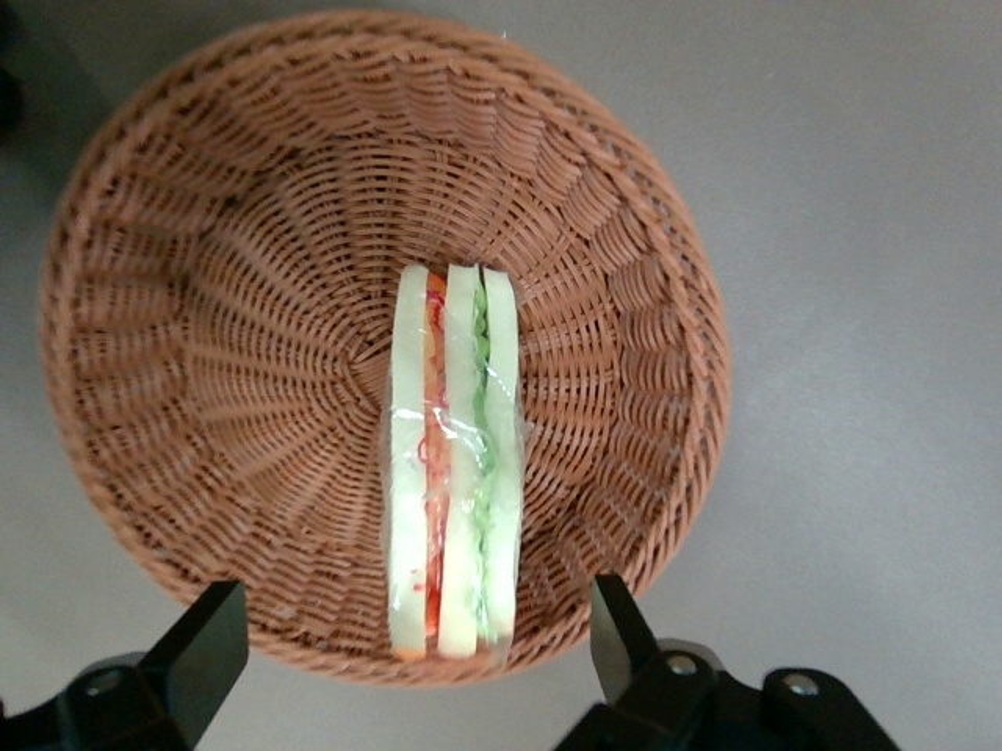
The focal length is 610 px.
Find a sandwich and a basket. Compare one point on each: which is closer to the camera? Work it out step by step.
Sandwich: pixel (451, 470), depth ≈ 21.7 cm
Basket: pixel (235, 313), depth ≈ 29.3 cm
Comparison: 21.7 < 29.3
Answer: sandwich
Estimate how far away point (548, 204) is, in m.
0.267
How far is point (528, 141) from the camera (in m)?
0.240
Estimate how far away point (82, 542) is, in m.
0.353
